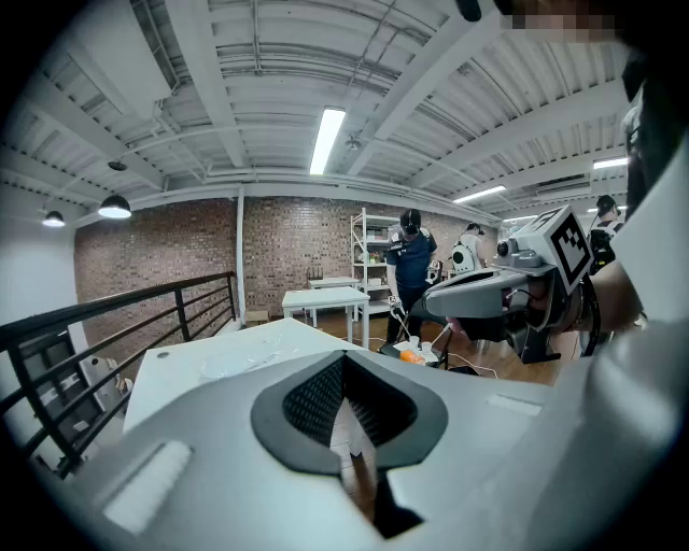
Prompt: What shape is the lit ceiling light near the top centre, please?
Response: A long, narrow rectangle

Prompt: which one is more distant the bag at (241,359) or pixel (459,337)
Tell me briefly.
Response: I'd go with pixel (459,337).

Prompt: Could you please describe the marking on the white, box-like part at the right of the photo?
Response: A black-and-white square fiducial marker

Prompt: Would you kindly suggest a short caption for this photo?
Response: Gripper's-eye view of a brick-walled workspace

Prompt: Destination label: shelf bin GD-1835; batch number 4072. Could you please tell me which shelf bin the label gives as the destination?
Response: The label gives shelf bin GD-1835 as the destination.

